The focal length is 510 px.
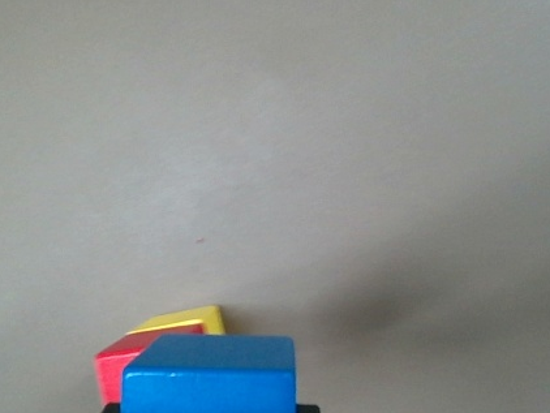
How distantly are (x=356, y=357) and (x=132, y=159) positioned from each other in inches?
8.21

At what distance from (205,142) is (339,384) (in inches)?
7.53

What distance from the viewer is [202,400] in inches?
5.24

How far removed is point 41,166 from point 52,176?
0.039 feet

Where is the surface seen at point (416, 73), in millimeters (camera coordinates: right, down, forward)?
(90, -85, 337)

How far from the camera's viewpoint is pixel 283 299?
34.5cm

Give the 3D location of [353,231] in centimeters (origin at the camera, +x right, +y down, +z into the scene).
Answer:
(5.2, 1.7, 34.1)

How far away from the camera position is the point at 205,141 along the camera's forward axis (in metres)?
0.351

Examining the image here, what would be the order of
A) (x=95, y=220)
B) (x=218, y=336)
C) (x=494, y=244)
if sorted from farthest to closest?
1. (x=95, y=220)
2. (x=494, y=244)
3. (x=218, y=336)

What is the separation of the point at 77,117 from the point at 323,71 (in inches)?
6.94

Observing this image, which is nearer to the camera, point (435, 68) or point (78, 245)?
point (435, 68)

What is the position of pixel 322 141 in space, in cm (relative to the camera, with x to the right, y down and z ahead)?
(3.1, -4.3, 34.3)

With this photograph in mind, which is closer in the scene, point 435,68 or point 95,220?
point 435,68

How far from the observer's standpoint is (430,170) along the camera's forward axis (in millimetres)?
336

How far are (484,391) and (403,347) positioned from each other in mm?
60

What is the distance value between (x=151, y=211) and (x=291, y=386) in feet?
0.801

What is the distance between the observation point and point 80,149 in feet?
1.182

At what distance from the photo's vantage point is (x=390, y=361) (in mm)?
338

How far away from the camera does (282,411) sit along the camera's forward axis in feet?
0.435

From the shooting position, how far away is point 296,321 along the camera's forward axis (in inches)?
13.56

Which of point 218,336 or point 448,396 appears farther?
point 448,396

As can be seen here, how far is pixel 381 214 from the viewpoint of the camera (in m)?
0.339

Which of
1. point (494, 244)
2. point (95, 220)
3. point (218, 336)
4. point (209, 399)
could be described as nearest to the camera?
point (209, 399)
